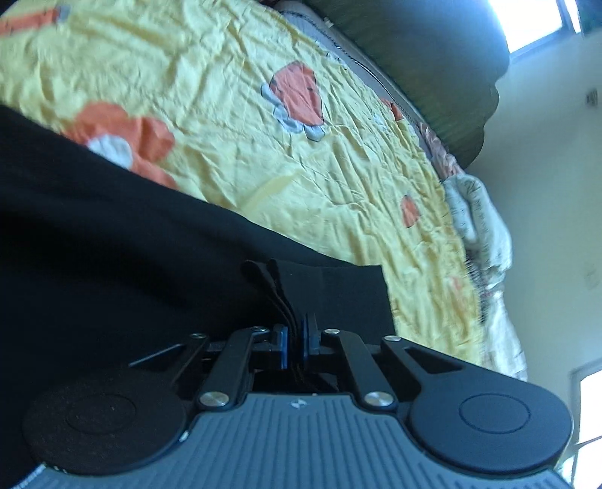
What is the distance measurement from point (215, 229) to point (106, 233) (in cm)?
6.7

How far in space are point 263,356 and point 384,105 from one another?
0.760 meters

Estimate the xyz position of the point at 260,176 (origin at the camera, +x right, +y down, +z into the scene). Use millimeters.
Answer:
(-30, -63, 222)

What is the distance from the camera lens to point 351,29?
98.0 centimetres

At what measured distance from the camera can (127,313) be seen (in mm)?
117

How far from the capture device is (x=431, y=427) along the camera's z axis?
48mm

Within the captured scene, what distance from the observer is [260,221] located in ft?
0.672

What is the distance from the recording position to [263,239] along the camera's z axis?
18.7cm

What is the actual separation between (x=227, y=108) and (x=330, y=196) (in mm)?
137

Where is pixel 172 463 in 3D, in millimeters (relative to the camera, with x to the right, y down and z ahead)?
(-24, 41, 39)

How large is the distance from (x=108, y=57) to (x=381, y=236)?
34.1 centimetres

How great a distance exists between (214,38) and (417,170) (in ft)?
1.528

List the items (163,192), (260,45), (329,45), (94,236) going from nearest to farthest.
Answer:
1. (94,236)
2. (163,192)
3. (260,45)
4. (329,45)

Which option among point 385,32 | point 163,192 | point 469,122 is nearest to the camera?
point 163,192

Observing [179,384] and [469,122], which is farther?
[469,122]

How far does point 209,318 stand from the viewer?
149 mm

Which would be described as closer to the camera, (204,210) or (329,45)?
(204,210)

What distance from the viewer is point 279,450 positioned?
0.046 meters

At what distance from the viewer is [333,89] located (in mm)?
433

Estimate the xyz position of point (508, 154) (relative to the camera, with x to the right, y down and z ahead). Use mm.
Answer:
(1616, -758, 1593)

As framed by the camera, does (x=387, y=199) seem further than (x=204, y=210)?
Yes

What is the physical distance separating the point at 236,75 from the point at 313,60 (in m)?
0.277

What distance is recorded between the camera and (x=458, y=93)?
1.257 m
